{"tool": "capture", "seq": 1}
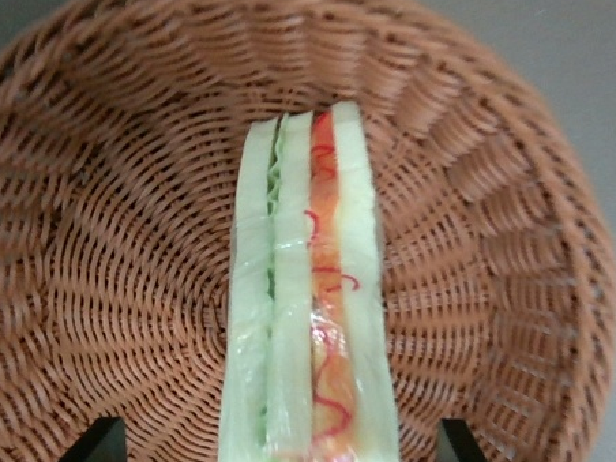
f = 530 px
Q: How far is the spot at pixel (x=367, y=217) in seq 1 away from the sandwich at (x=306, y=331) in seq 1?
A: Roughly 5.0 cm
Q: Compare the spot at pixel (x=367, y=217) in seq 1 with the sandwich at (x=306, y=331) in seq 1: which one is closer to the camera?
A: The sandwich at (x=306, y=331) in seq 1
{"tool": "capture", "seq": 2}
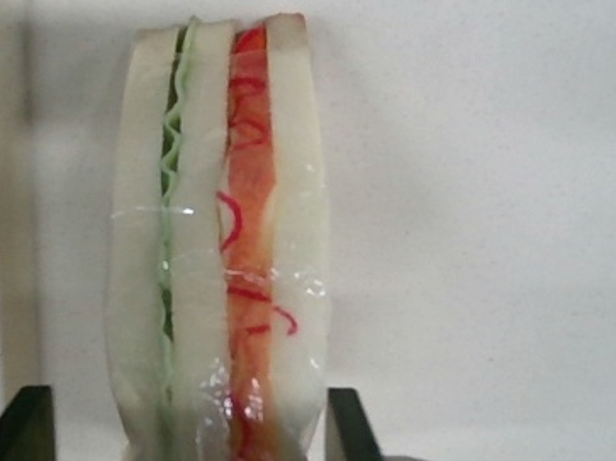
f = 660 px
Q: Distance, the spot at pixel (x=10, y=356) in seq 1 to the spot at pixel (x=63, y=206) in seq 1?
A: Roughly 7.5 cm
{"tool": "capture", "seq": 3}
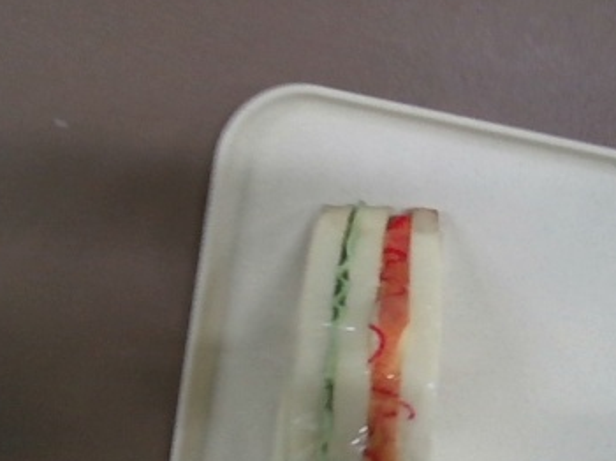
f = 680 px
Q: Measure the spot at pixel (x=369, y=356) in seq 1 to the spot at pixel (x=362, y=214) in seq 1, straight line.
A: Roughly 5.3 cm
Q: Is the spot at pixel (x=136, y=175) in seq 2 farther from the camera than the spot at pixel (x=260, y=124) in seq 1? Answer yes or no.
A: No
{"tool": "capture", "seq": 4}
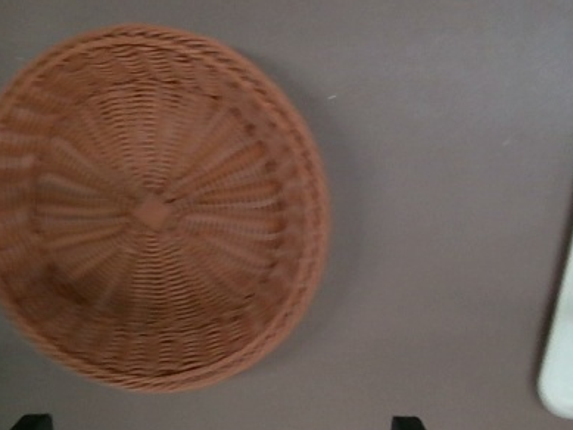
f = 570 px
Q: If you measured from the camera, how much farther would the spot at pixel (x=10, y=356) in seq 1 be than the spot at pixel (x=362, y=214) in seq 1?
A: Roughly 6.7 cm
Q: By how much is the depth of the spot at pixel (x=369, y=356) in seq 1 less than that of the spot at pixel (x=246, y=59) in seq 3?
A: 12.7 cm
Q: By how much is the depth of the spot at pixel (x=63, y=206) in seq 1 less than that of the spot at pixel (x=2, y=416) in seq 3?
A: 5.8 cm
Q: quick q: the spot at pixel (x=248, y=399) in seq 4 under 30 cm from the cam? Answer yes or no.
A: No
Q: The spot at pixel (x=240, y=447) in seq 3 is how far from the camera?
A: Roughly 30.0 cm
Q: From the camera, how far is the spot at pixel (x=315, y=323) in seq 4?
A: Roughly 51.4 cm
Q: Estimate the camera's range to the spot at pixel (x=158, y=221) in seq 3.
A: Roughly 29.0 cm
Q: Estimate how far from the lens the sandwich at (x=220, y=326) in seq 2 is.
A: Roughly 14.5 cm
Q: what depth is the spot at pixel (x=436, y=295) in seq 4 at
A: Roughly 50.6 cm
